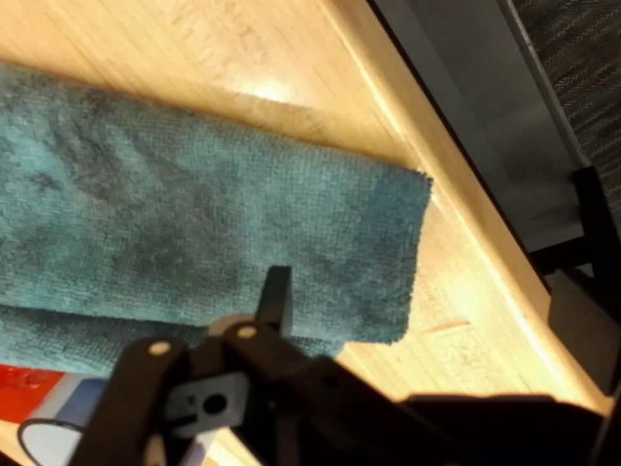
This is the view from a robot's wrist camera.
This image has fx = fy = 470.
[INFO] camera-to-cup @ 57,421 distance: 18.2 centimeters
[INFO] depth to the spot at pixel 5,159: 20.6 centimeters
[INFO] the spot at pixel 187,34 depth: 18.0 centimeters
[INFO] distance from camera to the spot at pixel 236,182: 18.0 centimeters
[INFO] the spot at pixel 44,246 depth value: 20.4 centimeters
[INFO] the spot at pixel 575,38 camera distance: 97.9 centimeters
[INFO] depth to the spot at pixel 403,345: 24.0 centimeters
